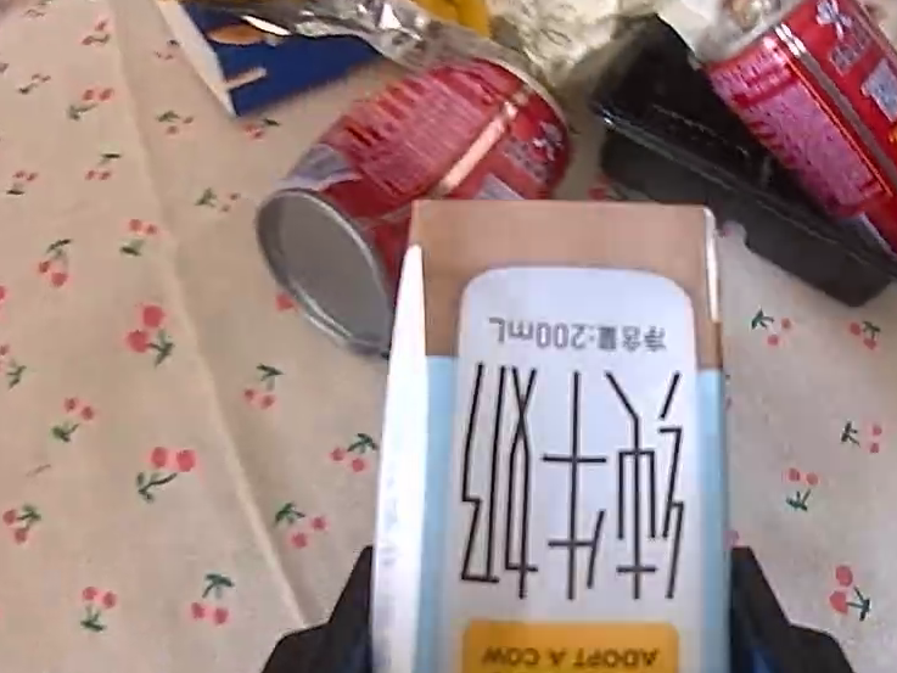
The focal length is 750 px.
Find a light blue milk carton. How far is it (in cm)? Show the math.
Pixel: (549, 623)
Edges: (374, 603), (725, 615)
Size in the image = √((725 − 374)² + (615 − 603)²) = 351 px
Real size ≈ 4.7 cm
Distance = focal length × real size ÷ size in the image = 750 × 4.7 ÷ 351 = 10.0 cm
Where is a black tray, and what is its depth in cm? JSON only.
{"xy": [678, 145], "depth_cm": 20.7}
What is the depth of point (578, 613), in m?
0.093
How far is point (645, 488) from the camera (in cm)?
9.9
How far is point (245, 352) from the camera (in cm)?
19.7
